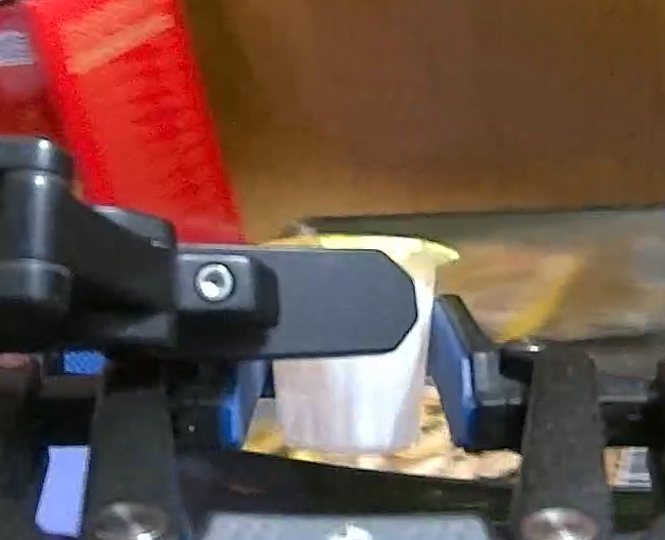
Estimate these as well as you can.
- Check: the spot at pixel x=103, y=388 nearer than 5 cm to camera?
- nope
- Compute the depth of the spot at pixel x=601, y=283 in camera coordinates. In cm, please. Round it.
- 24 cm
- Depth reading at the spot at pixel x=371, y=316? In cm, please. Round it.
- 11 cm
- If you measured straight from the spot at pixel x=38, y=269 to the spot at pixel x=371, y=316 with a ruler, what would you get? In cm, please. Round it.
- 6 cm
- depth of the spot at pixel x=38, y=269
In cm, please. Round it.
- 6 cm
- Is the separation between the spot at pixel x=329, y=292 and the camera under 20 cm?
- yep
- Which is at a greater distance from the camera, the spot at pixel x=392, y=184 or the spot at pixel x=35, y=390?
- the spot at pixel x=392, y=184
